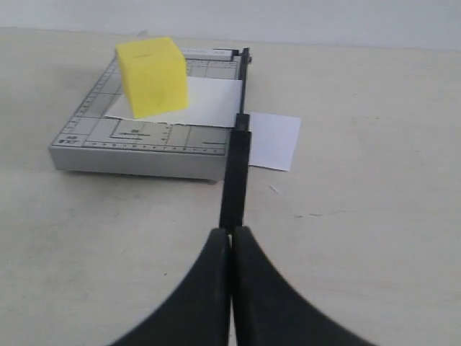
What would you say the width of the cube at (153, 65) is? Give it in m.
0.067 m

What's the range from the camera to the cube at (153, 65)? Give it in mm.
361 mm

